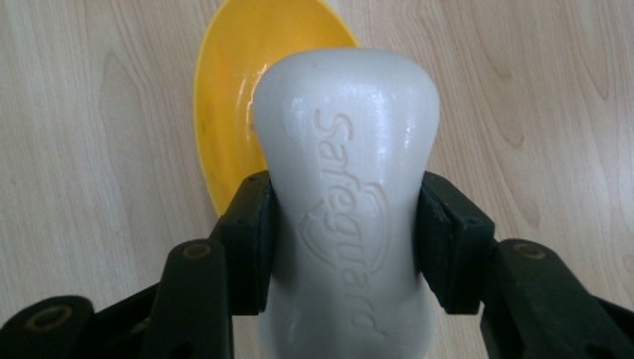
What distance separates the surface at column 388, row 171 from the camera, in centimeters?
Looks like 7.1 cm.

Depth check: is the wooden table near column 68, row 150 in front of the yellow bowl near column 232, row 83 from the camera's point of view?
nope

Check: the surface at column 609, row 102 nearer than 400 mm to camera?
yep

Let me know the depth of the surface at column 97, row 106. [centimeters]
Around 17.9 cm.

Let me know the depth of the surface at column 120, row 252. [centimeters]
17.8 cm.

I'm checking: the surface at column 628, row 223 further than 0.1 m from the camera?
yep

